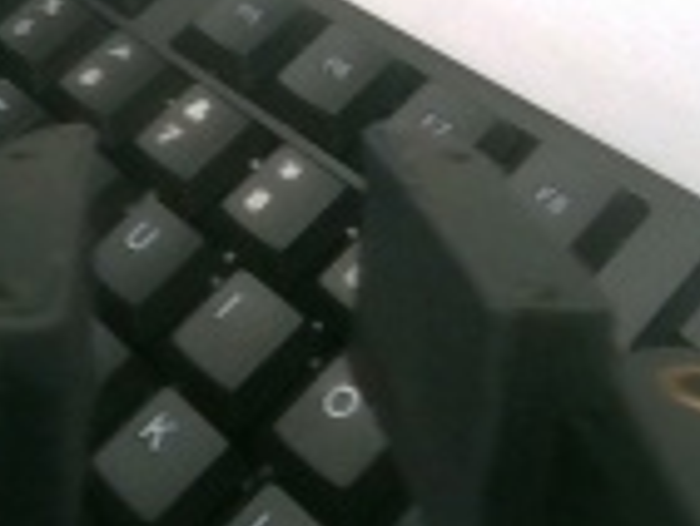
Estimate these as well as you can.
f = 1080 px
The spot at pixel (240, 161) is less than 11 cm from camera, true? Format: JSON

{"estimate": false}

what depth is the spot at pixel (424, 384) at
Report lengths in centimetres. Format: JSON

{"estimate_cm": 8.8}

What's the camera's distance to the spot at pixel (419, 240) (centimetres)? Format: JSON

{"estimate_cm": 8.9}

